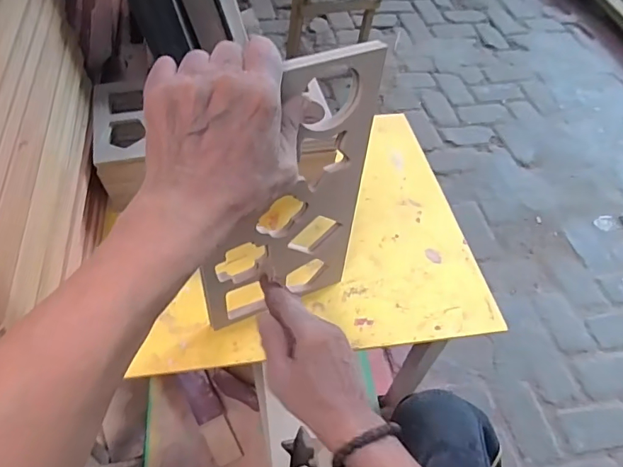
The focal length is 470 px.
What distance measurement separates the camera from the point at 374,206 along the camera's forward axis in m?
0.656

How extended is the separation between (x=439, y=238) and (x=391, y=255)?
72 millimetres

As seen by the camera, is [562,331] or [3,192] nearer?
[3,192]

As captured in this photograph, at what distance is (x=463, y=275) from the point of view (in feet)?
1.942

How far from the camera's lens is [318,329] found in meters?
0.400

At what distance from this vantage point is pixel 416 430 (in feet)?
1.748

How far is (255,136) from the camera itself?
0.927 feet

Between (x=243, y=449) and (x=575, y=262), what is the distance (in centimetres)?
109.0

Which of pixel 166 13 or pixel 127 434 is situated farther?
pixel 127 434

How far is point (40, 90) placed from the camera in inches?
16.72

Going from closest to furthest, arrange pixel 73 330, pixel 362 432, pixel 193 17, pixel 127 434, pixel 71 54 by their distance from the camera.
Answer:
pixel 73 330 → pixel 362 432 → pixel 71 54 → pixel 193 17 → pixel 127 434

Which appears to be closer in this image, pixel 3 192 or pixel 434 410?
pixel 3 192

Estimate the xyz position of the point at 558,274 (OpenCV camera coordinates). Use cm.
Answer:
(69.0, 11.6, 134.9)

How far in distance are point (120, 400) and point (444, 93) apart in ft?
5.077

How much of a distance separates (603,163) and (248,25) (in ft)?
4.301

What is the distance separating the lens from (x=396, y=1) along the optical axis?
87.57 inches

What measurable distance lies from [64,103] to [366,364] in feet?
2.018

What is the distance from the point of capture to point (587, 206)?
5.028 feet

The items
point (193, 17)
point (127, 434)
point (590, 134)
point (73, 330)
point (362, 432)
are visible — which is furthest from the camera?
point (590, 134)

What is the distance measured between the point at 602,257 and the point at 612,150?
22.32 inches

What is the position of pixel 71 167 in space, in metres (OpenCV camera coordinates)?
(-0.263, -0.072, 0.498)

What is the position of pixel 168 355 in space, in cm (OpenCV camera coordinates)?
(-15.3, 13.0, 48.9)

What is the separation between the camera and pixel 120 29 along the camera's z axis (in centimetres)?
78.7
